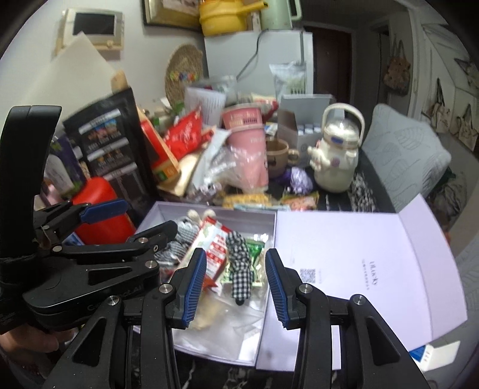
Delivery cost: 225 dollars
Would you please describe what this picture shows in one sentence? A black gripper reaches towards an open box holding a few small items, with a cluttered table and part of a room behind it.
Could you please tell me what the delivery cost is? The delivery cost is 225 dollars.
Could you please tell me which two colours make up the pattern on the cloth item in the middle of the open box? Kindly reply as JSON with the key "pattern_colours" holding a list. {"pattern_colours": ["black", "white"]}
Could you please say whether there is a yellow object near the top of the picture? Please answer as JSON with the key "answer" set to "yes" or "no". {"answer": "yes"}
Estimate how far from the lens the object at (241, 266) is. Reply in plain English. From where the picture was taken, the object at (241, 266) is about 22.2 cm away.
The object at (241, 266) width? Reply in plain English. The real width of the object at (241, 266) is roughly 3.1 cm.
